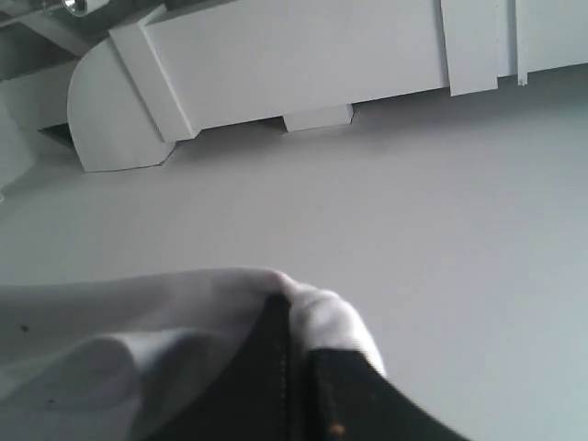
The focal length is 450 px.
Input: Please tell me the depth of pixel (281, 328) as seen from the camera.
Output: Roughly 9.7 cm from the viewpoint.
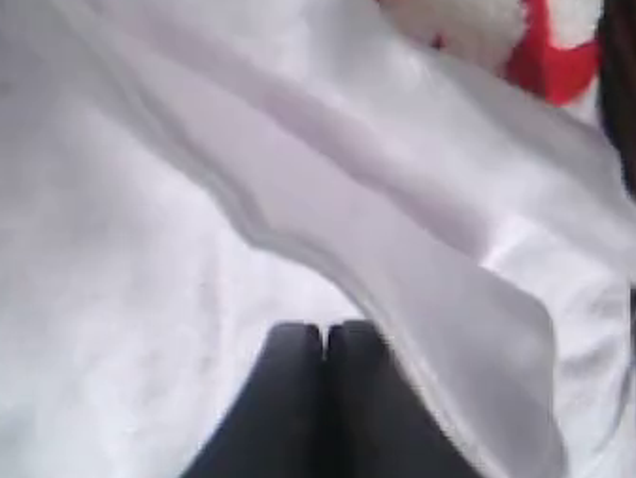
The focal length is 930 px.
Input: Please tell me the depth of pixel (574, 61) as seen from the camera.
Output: Roughly 17.8 cm from the viewpoint.
